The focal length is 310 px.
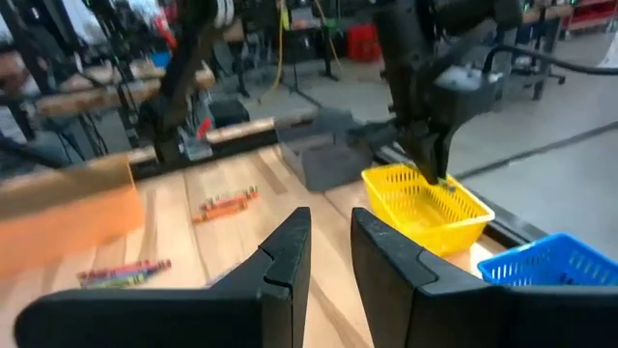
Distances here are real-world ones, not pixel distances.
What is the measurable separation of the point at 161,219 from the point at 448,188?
446mm

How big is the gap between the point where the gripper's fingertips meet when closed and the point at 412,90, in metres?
0.255

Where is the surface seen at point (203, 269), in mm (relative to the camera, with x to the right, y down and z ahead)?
(-138, 123, 406)

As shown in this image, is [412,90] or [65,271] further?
[65,271]

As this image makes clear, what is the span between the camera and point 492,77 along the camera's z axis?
0.285m

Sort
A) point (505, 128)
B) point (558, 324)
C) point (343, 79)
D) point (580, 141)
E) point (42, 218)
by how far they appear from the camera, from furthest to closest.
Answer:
point (343, 79), point (505, 128), point (580, 141), point (42, 218), point (558, 324)

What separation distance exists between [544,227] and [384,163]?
57.55 inches

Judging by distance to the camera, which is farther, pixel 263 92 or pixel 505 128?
pixel 263 92

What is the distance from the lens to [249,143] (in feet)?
2.400

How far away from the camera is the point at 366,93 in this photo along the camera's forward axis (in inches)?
143.91

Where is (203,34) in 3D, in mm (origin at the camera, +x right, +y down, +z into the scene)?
(-153, -200, 448)

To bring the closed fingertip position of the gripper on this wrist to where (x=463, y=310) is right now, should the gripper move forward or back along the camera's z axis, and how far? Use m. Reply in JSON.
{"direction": "back", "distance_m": 0.062}

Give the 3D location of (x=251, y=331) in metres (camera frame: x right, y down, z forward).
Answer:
(-0.007, 0.018, 0.035)

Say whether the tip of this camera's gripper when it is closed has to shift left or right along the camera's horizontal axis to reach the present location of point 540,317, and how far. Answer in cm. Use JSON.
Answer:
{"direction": "right", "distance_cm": 1.6}

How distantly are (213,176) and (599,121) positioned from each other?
3.291m

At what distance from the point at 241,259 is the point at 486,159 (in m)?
2.256

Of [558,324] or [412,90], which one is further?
[412,90]

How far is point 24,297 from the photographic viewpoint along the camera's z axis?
39.1 cm

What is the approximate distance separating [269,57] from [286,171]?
4094 mm

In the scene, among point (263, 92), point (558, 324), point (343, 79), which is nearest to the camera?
point (558, 324)

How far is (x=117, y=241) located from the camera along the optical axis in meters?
0.475

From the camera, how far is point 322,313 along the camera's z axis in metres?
0.333

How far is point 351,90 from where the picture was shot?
3799 millimetres

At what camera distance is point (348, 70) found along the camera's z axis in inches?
184.39

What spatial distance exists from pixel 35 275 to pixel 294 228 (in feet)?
1.691

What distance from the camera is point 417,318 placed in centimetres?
6.1

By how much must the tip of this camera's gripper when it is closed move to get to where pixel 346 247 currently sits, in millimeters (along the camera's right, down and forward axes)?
(37, 79, 307)
